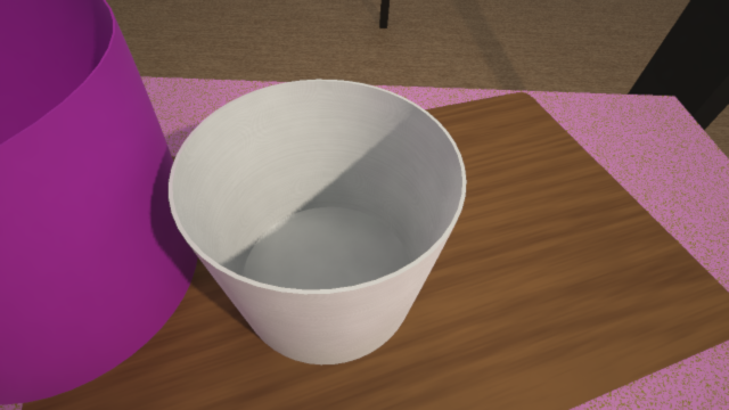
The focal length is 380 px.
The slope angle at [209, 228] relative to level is 86 deg.
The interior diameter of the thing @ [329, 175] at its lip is 180 millimetres.
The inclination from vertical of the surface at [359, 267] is 90 deg.
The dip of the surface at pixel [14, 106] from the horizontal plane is 86 deg.
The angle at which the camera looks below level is 51 deg.
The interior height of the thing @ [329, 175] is 145 millimetres.
